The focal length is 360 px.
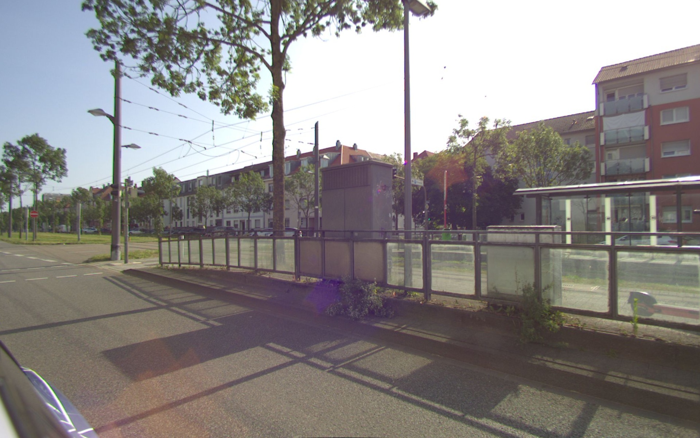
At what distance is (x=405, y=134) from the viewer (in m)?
5.46

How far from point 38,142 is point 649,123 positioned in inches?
2127

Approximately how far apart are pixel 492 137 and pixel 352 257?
1468cm

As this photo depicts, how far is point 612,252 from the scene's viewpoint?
364 centimetres

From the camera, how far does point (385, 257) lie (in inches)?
219

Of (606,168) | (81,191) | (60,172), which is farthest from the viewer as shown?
(81,191)

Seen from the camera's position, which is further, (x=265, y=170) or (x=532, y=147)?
(x=265, y=170)

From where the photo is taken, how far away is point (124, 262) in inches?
596

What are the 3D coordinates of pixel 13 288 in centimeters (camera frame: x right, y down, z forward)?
(-813, 169, 893)

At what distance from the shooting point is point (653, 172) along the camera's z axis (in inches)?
1192

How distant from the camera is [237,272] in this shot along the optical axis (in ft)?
27.4

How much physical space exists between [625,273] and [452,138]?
13.5 metres

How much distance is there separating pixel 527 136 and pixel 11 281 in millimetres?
27509

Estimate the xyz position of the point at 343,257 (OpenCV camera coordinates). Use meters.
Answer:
(-0.02, 0.65, 6.16)

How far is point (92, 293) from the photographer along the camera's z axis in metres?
8.16

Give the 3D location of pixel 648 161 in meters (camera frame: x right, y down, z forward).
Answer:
(25.37, -4.53, 30.34)

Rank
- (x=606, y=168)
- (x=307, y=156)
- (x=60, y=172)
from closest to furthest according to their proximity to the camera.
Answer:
(x=606, y=168) → (x=60, y=172) → (x=307, y=156)

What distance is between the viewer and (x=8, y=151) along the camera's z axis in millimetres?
33520

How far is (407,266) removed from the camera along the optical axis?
5379 millimetres

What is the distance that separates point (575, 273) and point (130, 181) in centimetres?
1546

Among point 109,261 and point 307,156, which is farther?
point 307,156

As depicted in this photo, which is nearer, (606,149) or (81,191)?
(606,149)

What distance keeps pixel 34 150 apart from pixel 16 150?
1345mm
